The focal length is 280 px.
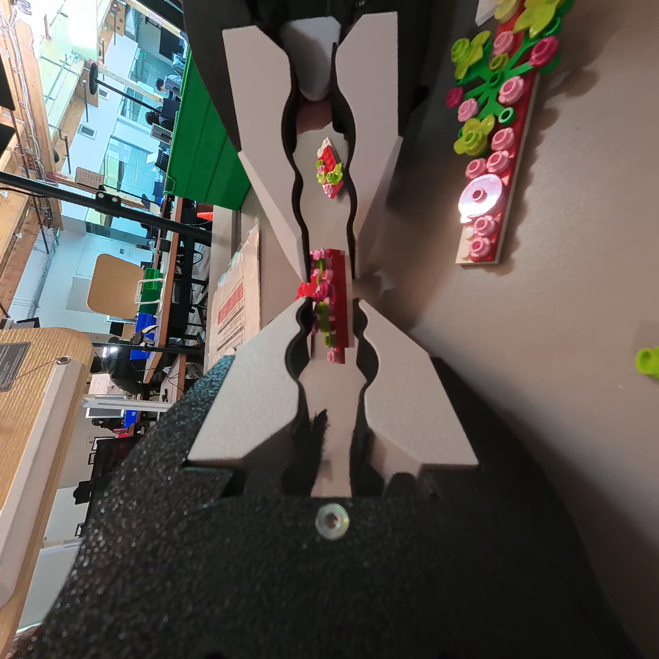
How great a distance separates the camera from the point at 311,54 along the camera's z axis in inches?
4.91

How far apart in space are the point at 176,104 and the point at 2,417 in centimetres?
529.2

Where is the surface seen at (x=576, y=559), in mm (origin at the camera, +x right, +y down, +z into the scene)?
(43, 40, 49)

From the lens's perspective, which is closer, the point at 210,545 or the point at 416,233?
the point at 210,545

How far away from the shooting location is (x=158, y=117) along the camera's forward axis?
168.36 inches

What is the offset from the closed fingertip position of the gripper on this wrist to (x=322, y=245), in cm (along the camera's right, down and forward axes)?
(-0.6, -5.1, 6.6)

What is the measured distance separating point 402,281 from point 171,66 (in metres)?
7.011

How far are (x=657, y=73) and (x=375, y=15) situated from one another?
93 millimetres

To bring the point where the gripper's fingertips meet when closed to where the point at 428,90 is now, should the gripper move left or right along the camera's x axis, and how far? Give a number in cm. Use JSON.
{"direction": "right", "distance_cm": 5.3}

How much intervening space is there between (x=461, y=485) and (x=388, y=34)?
15.5 cm

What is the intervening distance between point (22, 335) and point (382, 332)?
1.490ft

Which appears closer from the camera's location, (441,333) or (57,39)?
(441,333)

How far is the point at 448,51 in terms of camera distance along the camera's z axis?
14.2cm

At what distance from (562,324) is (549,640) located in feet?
0.264

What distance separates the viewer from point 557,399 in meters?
0.087

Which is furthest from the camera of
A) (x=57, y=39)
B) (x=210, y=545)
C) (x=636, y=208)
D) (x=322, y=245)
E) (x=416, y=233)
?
(x=57, y=39)

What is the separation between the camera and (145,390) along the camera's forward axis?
10.590ft

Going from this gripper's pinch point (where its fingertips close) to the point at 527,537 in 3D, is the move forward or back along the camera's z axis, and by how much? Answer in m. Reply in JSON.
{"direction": "back", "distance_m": 0.101}

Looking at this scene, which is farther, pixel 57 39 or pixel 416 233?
pixel 57 39

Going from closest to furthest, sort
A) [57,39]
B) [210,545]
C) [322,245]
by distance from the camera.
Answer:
[210,545], [322,245], [57,39]

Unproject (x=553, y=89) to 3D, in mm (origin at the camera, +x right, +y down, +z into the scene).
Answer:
(81, -87, 100)

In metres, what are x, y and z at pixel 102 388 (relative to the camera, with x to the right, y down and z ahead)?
(-2.961, 0.772, 3.606)

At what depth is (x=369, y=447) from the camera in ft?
0.237

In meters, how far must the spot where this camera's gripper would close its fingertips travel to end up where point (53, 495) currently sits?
0.308

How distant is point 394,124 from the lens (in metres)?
0.116

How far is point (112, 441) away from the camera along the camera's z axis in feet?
8.581

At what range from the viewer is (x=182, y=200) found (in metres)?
1.929
